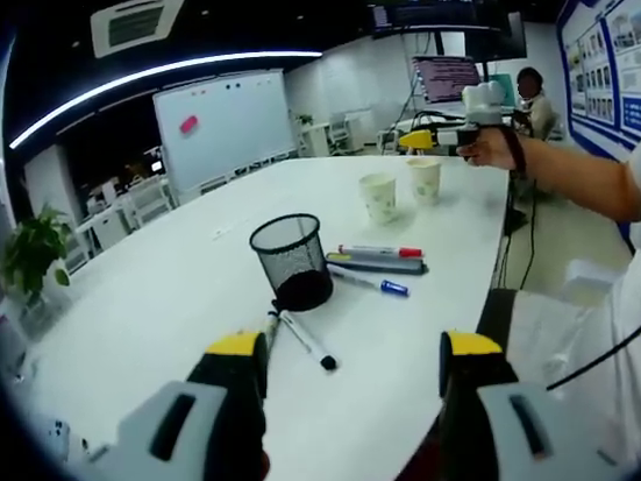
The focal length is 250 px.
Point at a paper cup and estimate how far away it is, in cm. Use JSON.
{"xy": [379, 185], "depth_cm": 42.4}
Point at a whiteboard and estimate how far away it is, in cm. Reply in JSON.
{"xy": [242, 129], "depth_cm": 133.3}
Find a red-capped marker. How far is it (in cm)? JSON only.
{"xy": [348, 249], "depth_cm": 37.8}
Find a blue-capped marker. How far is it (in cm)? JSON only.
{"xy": [386, 287], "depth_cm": 29.2}
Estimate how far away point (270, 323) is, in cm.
25.8
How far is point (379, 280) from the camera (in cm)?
31.2
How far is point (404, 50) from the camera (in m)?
4.181
